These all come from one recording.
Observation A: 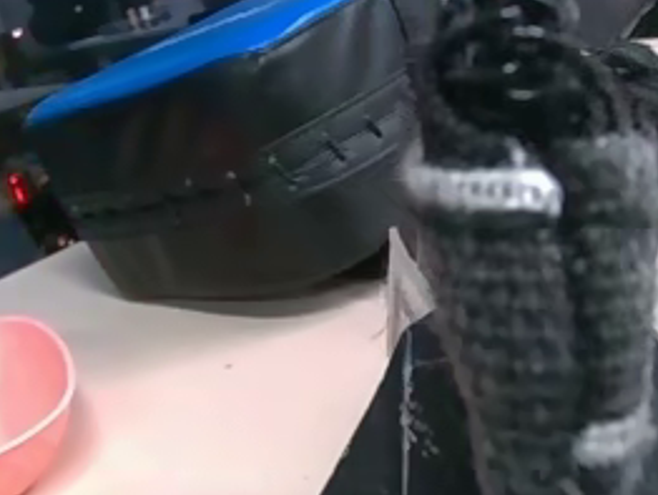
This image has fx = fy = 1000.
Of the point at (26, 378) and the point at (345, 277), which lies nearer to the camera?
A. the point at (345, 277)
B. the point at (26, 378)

B

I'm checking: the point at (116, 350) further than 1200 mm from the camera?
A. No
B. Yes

A

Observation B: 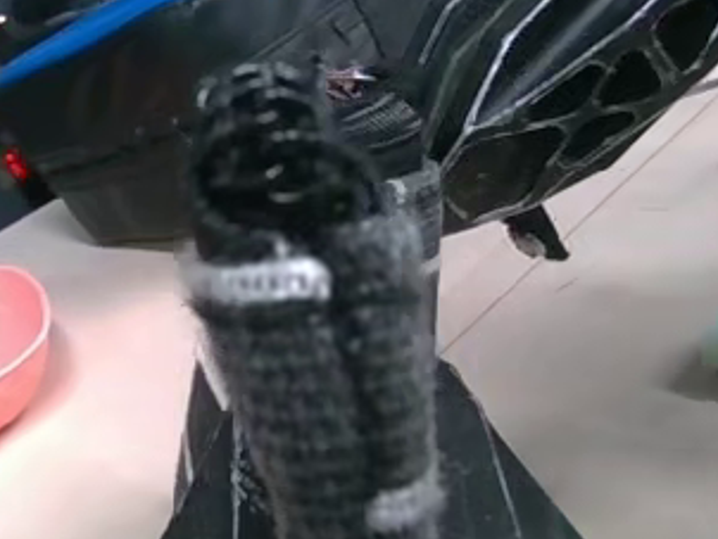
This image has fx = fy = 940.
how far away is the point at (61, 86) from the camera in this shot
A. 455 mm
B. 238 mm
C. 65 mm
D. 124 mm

A

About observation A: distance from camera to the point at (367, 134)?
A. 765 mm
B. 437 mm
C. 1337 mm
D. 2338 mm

B

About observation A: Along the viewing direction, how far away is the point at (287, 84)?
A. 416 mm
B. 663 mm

A

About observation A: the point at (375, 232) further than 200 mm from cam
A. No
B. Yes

B

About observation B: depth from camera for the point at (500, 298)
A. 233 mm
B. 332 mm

B

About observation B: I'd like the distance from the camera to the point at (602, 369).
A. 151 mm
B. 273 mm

B

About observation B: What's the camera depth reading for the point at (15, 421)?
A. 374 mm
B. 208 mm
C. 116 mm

A

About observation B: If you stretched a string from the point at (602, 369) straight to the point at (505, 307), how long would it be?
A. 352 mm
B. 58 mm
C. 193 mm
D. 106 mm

B

